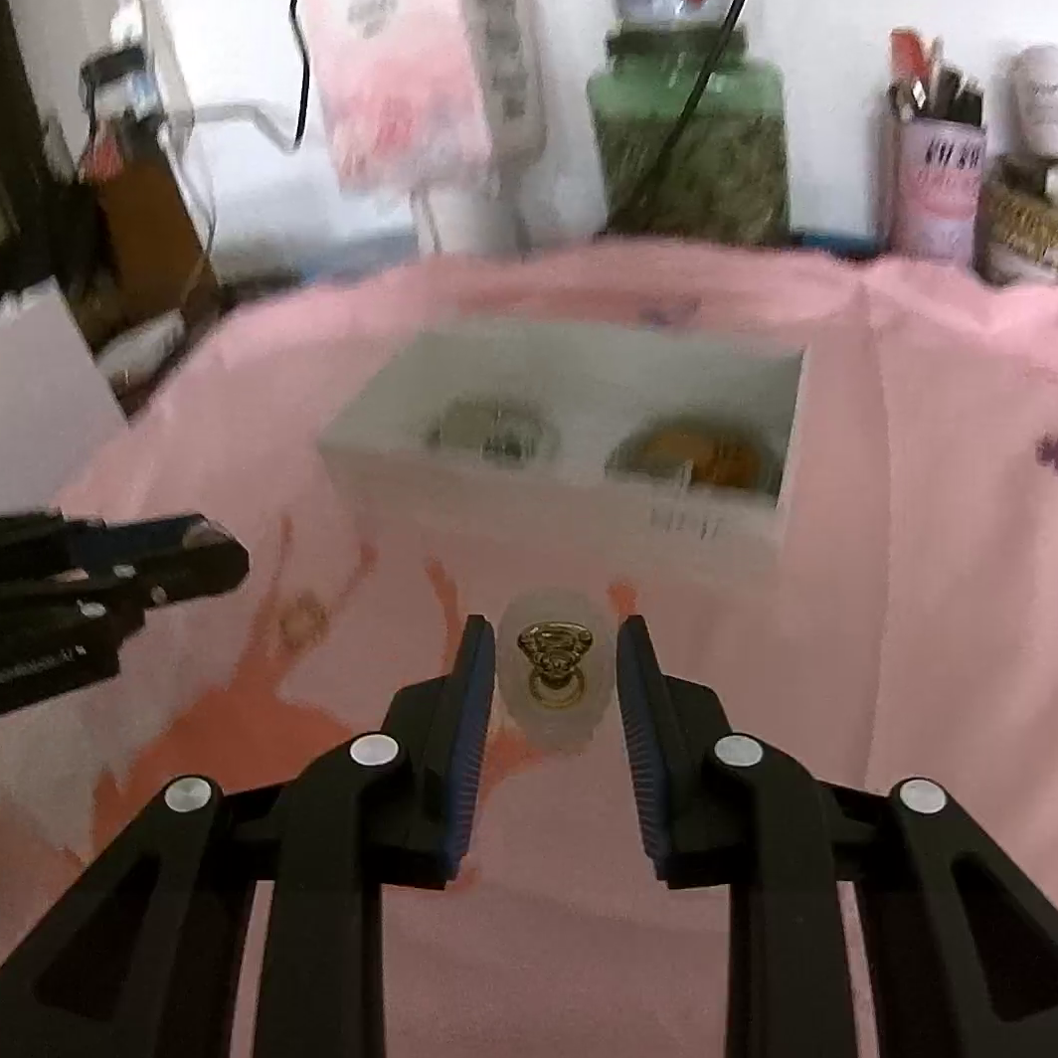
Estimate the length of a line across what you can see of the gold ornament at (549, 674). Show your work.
Physical size ~ 1.8 cm
Opposite edges: (545, 705), (558, 621)
Size in the image = sqrt((558 - 545)**2 + (705 - 621)**2) = 85 px
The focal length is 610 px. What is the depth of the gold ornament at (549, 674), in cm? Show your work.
Distance = focal length * physical size / size in the image = 610 * 1.8 / 85 = 12.9 cm
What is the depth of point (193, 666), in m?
0.214
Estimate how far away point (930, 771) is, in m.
0.137
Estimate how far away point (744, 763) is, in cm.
7.0
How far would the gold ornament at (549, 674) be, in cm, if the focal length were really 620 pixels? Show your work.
Distance = focal length * physical size / size in the image = 620 * 1.8 / 85 = 13.1 cm
